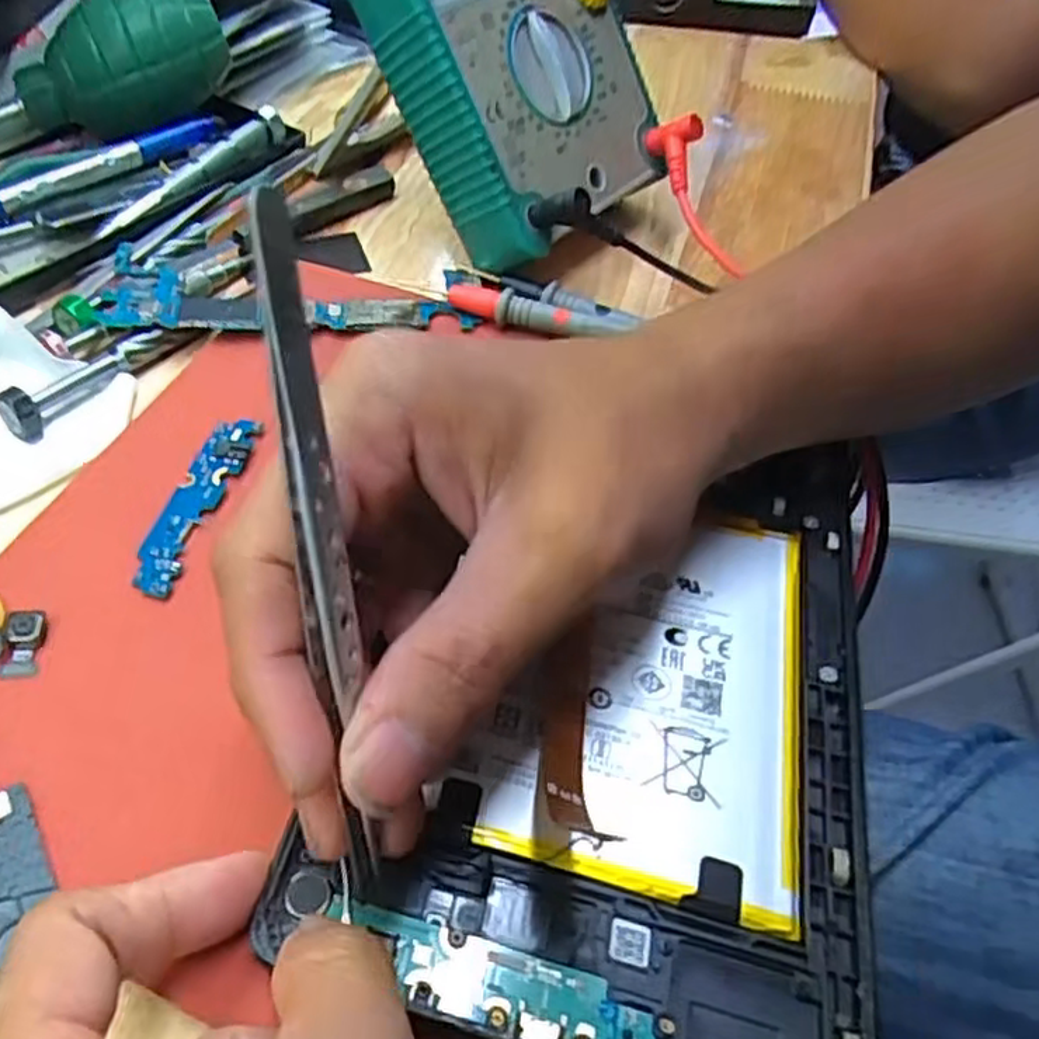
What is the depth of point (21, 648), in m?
0.23
